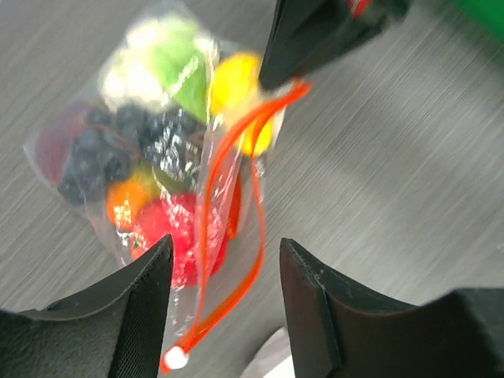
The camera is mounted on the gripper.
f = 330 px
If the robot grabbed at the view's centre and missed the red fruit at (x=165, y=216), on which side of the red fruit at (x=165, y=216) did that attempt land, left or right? right
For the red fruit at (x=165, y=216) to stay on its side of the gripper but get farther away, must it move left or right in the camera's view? left
